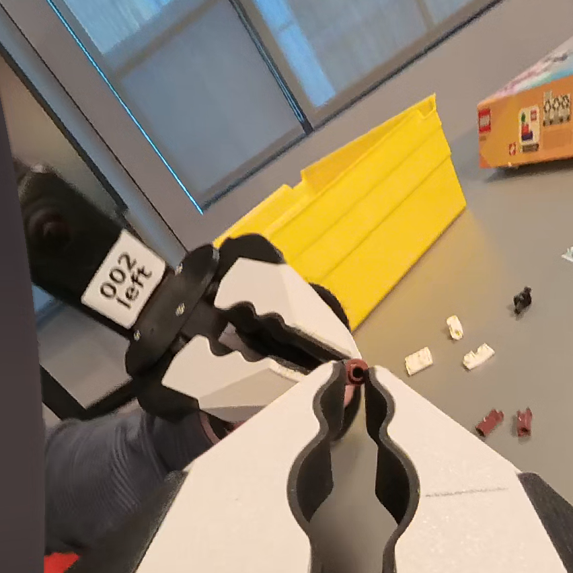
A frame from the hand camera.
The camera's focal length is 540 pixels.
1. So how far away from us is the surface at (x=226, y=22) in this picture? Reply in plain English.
The surface at (x=226, y=22) has a depth from the camera of 303.8 cm.
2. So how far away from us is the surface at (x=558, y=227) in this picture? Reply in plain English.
The surface at (x=558, y=227) has a depth from the camera of 38.0 cm.
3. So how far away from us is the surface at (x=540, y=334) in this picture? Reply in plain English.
The surface at (x=540, y=334) has a depth from the camera of 27.7 cm.
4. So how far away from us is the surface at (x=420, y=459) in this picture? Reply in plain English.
The surface at (x=420, y=459) has a depth from the camera of 9.2 cm.
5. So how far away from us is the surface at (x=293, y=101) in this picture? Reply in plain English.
The surface at (x=293, y=101) has a depth from the camera of 306.6 cm.
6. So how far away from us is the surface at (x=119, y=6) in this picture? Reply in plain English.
The surface at (x=119, y=6) has a depth from the camera of 303.9 cm.
